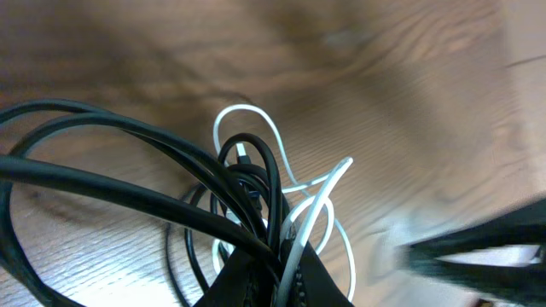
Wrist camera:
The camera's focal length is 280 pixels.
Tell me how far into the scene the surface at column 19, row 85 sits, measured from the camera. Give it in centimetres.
Its depth is about 15.6 cm.
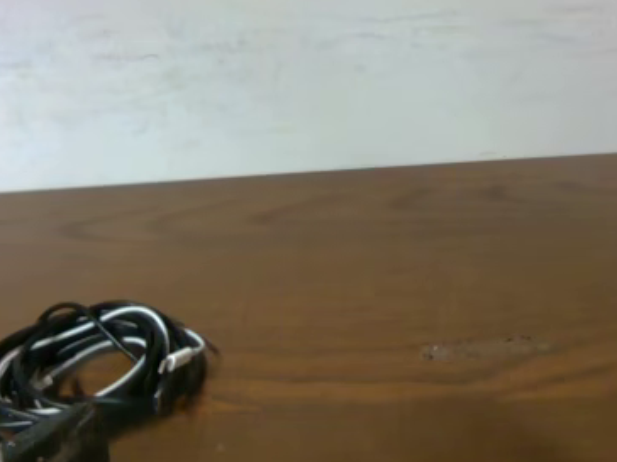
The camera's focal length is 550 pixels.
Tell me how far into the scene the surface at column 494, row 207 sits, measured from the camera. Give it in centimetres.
Its depth is about 49.8 cm.
